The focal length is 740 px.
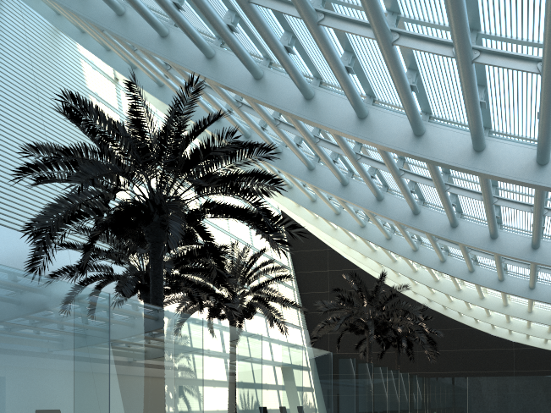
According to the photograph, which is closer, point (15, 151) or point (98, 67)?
point (15, 151)

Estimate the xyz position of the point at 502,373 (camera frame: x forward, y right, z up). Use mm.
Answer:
(39206, 12512, -8994)

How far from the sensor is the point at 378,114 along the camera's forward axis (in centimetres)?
1202

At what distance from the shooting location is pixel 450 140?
1154 cm

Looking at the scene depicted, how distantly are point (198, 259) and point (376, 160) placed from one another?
23.5 ft

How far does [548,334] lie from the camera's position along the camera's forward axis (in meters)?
32.9

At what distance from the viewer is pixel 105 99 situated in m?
27.3

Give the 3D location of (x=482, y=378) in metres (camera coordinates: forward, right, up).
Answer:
(38.24, 11.15, -9.05)

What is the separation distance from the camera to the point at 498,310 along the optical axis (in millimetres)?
28061

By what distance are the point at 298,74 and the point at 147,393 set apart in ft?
17.1

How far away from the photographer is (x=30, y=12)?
24299 mm

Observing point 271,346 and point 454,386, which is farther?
point 454,386

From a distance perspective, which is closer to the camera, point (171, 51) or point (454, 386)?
point (171, 51)

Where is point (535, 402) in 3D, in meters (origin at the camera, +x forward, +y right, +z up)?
(37.06, 13.71, -10.08)

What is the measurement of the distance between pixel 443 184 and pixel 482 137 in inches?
136

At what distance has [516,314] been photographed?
2781 cm

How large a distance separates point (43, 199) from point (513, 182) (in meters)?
14.1

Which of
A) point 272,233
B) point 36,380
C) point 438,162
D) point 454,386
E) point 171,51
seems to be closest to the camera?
point 36,380

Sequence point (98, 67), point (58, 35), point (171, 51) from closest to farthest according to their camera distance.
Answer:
point (171, 51)
point (58, 35)
point (98, 67)

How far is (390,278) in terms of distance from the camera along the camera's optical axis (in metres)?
35.9

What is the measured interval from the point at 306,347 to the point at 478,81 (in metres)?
9.32

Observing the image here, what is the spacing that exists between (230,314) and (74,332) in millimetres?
16327

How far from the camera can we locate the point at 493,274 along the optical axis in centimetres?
2261
